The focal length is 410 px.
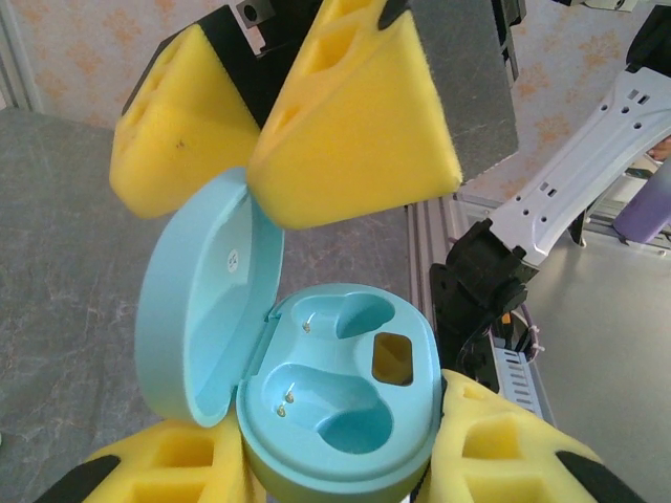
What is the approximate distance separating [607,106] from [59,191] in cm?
66.7

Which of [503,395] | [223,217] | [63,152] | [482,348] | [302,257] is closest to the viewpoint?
[223,217]

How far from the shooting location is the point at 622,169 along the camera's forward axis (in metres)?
0.374

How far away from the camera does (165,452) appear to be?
6.7 centimetres

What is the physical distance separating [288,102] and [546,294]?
0.640 metres

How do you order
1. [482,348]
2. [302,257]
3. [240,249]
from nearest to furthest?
1. [240,249]
2. [482,348]
3. [302,257]

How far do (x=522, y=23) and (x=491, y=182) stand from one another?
261mm

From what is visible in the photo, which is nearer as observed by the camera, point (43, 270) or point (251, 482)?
point (251, 482)

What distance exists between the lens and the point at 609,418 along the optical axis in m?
0.478

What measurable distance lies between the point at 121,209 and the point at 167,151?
0.508 metres

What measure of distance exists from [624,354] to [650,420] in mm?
94

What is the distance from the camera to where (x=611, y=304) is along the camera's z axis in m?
0.626

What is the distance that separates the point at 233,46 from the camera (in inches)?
5.53

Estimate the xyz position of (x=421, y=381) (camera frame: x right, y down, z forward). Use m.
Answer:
(0.018, 0.025, 0.080)

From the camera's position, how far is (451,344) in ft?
1.640

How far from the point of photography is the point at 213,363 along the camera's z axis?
0.080m

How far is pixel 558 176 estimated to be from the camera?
396 mm

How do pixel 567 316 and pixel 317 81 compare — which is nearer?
pixel 317 81

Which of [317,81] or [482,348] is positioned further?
[482,348]

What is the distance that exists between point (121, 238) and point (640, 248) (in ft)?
2.862

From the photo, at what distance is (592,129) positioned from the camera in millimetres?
382

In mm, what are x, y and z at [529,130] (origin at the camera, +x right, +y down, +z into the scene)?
(330, -202, 678)

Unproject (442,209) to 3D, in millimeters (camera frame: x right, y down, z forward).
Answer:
(198, -76, 725)
